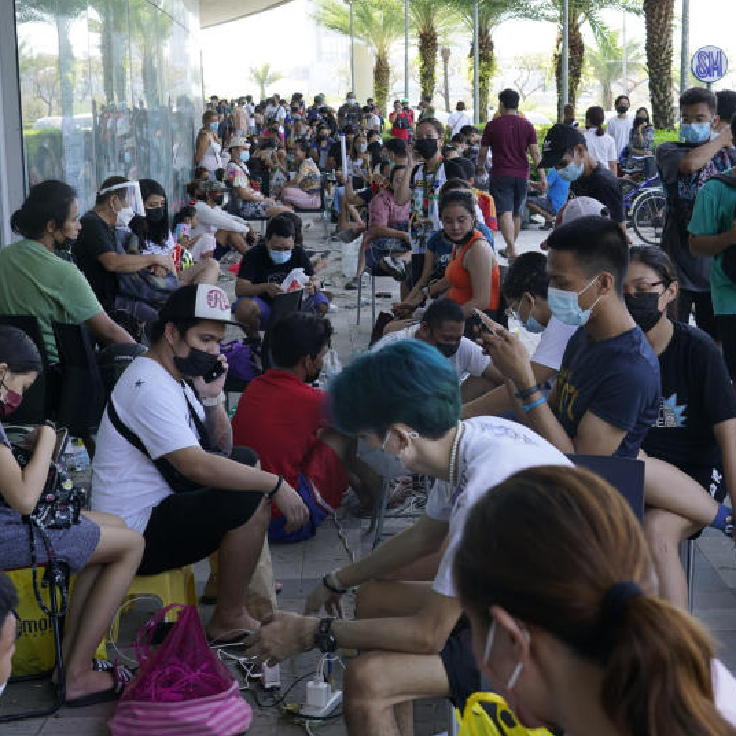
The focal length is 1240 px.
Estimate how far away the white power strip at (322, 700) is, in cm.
378.1
